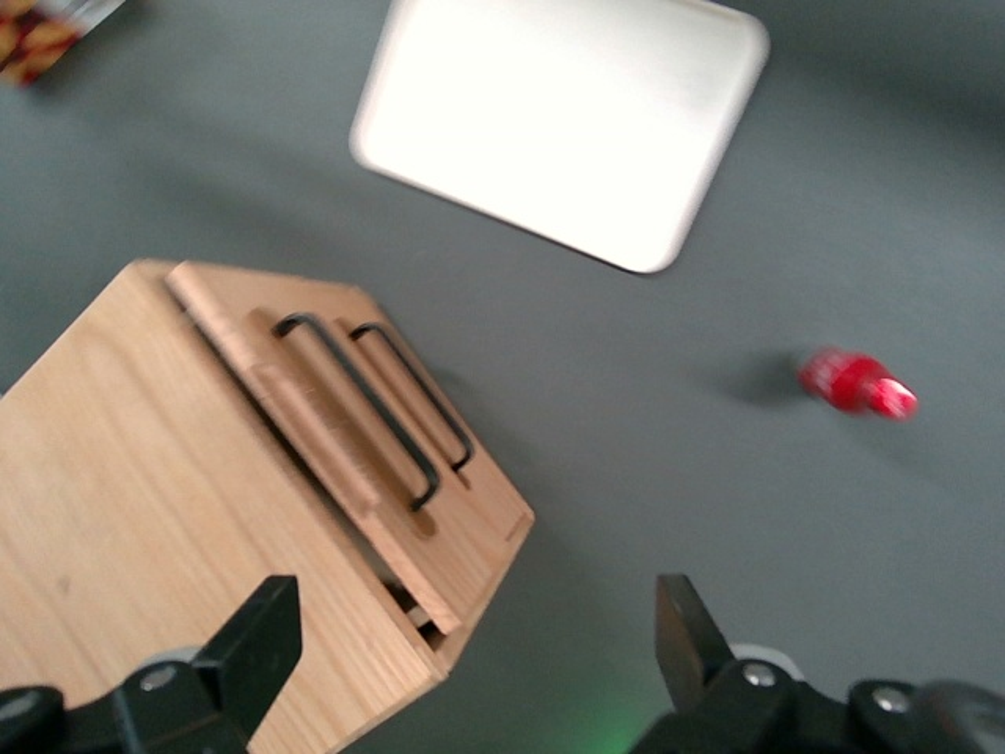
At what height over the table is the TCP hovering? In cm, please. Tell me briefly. The drop is 52.3 cm.
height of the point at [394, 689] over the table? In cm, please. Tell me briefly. It's 35.3 cm up.
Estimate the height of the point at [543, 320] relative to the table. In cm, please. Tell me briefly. It's 0.0 cm up.
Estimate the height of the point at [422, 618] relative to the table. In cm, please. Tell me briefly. Its height is 33.3 cm.
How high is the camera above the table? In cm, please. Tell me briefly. The camera is at 66.7 cm.
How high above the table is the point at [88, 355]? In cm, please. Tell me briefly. It's 34.3 cm up.
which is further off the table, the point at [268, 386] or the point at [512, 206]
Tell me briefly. It's the point at [268, 386].
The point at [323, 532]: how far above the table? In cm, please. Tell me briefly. Its height is 34.8 cm.
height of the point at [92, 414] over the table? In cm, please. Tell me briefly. It's 34.5 cm up.
